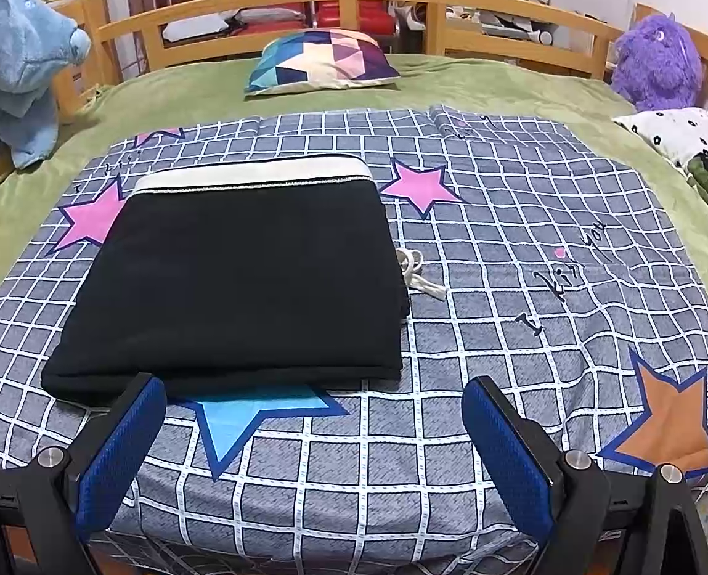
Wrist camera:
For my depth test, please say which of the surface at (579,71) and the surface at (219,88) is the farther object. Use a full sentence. Of the pair the surface at (579,71) and the surface at (219,88), the one farther out is the surface at (579,71).
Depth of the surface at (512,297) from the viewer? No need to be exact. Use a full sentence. In this image, the depth of the surface at (512,297) is roughly 373 millimeters.
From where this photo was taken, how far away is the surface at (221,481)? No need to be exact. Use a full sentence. The distance from the camera to the surface at (221,481) comes out to 236 millimeters.
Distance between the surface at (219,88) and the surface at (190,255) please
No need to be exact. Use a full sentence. From the surface at (219,88) to the surface at (190,255) it is 749 millimeters.
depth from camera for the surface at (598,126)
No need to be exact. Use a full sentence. From the lens, the surface at (598,126) is about 778 millimeters away.
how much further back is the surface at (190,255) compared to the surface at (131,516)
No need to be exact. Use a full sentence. The depth offset of the surface at (190,255) relative to the surface at (131,516) is 117 millimeters.
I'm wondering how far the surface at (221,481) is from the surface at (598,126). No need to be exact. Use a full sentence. The direct distance between the surface at (598,126) and the surface at (221,481) works out to 1069 millimeters.
